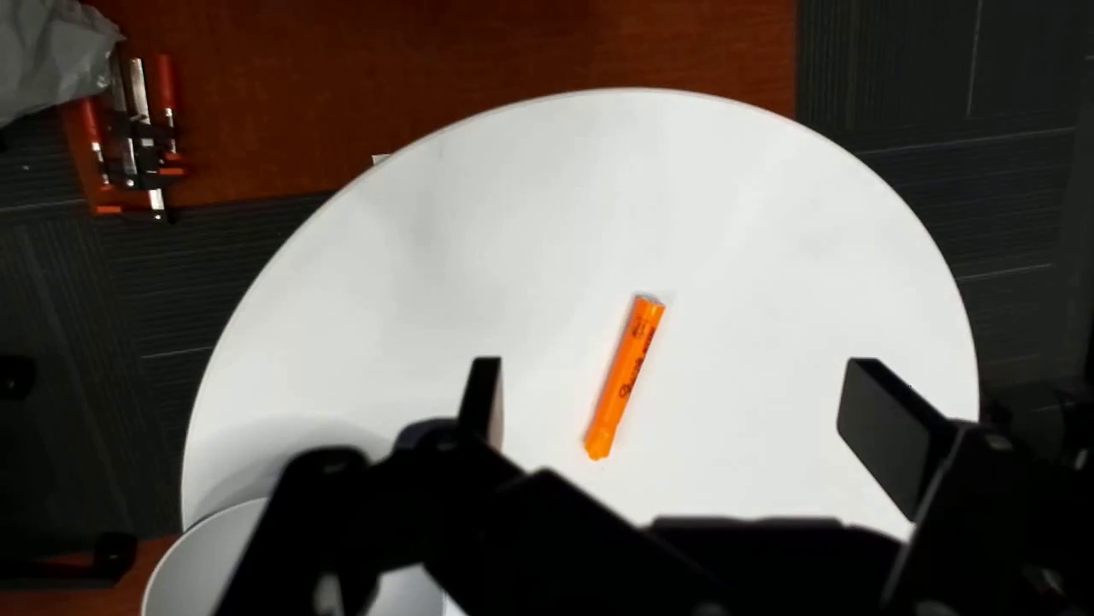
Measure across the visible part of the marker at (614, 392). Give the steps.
Actual span ≈ 11.7 cm
Opposite edges: (590, 457), (651, 297)
Span in the image = sqrt((651 - 590)^2 + (457 - 297)^2) = 171 px
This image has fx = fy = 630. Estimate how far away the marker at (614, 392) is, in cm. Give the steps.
Distance = focal length * actual span / span in the image = 630 * 11.7 / 171 = 43.1 cm
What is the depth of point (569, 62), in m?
1.065
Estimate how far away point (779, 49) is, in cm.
112.3
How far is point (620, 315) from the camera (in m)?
0.421
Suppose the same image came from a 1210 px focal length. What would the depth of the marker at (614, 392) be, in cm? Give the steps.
Distance = focal length * actual span / span in the image = 1210 * 11.7 / 171 = 82.8 cm
